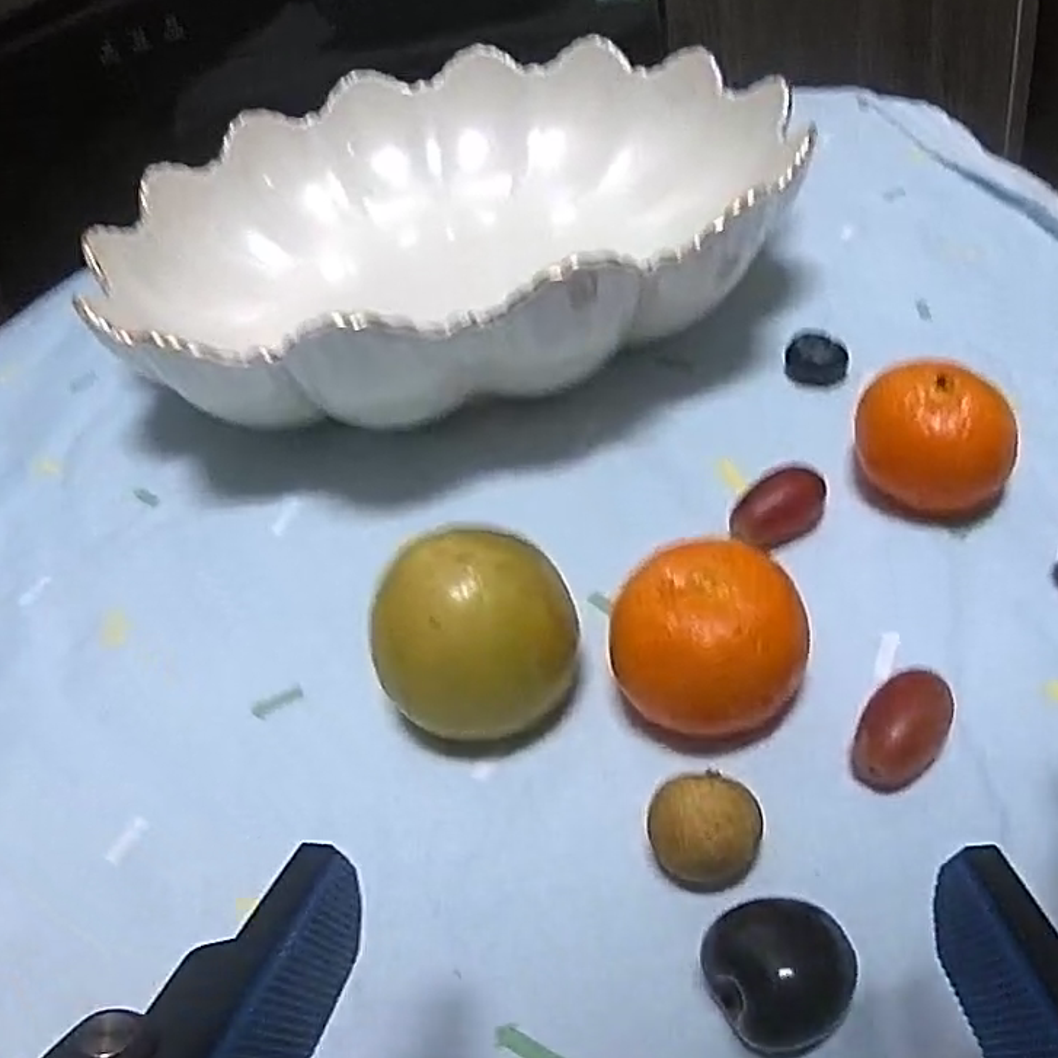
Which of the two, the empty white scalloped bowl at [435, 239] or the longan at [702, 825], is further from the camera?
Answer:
empty white scalloped bowl
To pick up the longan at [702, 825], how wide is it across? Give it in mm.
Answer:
23
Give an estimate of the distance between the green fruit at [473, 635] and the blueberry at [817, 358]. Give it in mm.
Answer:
161
